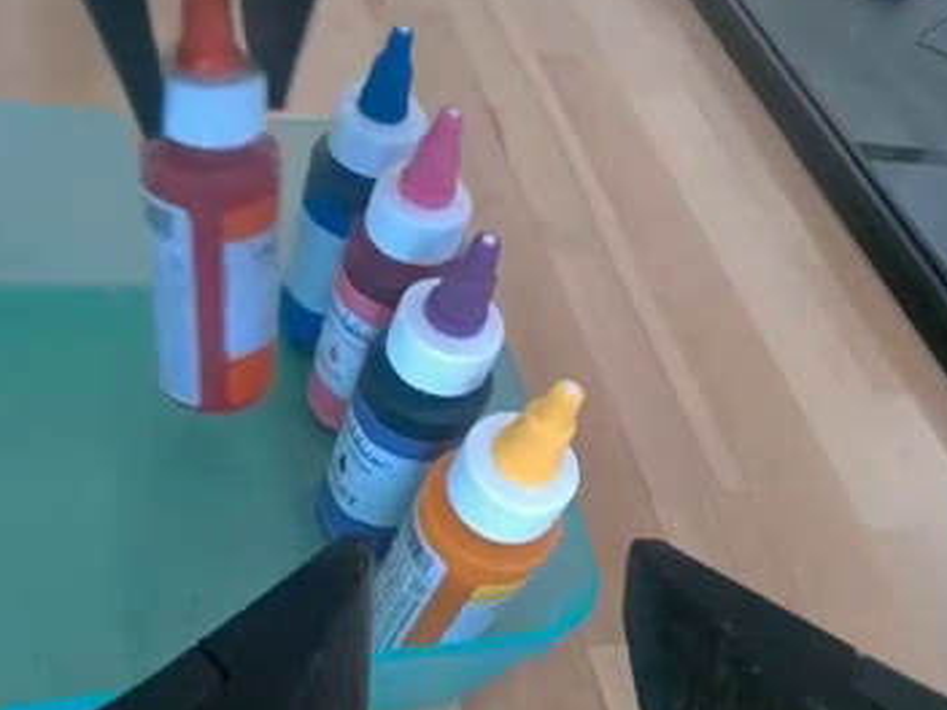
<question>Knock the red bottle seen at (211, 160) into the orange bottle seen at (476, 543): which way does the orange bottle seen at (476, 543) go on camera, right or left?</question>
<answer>right</answer>
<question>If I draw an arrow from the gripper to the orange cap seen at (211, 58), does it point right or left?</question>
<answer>left</answer>
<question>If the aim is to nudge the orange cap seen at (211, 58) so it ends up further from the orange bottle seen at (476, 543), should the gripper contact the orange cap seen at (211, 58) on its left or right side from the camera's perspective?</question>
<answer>right</answer>
